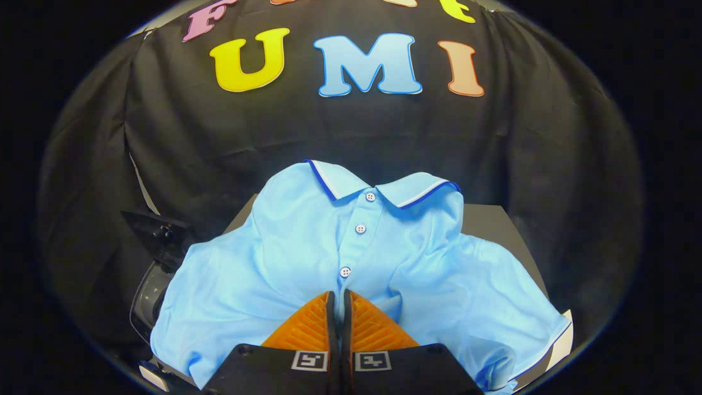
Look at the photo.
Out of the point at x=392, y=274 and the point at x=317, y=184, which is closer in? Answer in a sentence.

Comparing the point at x=392, y=274 and the point at x=317, y=184, the smaller distance from the camera belongs to the point at x=392, y=274.

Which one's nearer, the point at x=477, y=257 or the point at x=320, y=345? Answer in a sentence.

The nearer to the camera, of the point at x=477, y=257 and the point at x=320, y=345, is the point at x=320, y=345.

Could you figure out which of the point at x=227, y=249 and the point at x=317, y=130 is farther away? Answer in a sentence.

Comparing the point at x=227, y=249 with the point at x=317, y=130, the object at greater depth is the point at x=317, y=130.

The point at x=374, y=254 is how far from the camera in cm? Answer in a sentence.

From the viewpoint of this photo, the point at x=374, y=254 is 17.2 centimetres away.

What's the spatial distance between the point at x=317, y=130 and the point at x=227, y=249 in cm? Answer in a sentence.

The 3D distance between the point at x=317, y=130 and the point at x=227, y=249 comes to 66.9 centimetres.

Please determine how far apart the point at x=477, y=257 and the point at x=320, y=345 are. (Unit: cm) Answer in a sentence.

The direct distance between the point at x=477, y=257 and the point at x=320, y=345 works out to 16.1 centimetres.

